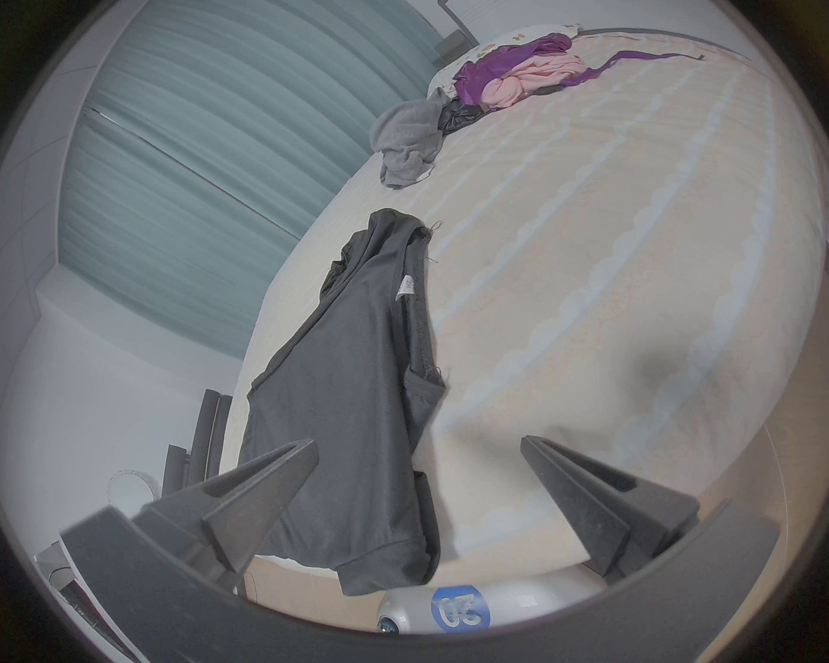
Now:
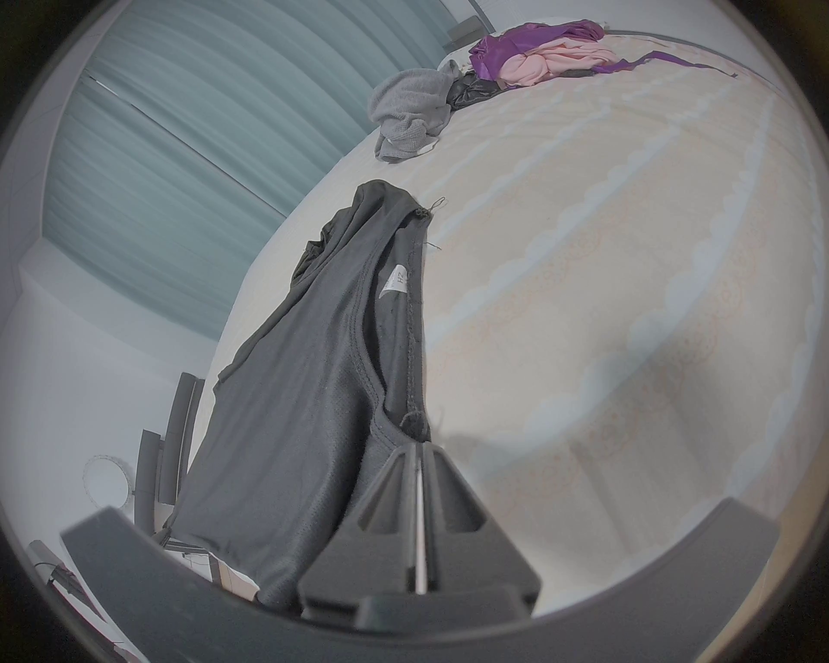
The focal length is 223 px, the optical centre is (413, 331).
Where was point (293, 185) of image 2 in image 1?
[301, 206]
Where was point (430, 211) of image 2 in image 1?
[430, 231]
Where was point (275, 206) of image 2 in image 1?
[284, 226]
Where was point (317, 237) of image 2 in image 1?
[339, 257]
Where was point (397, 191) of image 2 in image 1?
[405, 217]
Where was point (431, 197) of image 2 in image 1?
[430, 220]
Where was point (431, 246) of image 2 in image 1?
[430, 260]
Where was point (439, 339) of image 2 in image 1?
[439, 325]
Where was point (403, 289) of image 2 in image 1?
[411, 292]
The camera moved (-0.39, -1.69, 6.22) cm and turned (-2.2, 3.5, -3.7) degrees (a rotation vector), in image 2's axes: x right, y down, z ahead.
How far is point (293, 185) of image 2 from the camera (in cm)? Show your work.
Match in image 1: (301, 206)
Lens distortion: too large to triangulate
Depth ≈ 119.2 cm
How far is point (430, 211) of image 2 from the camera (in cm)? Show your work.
Match in image 1: (430, 231)
Lens distortion: too large to triangulate
Depth ≈ 19.6 cm
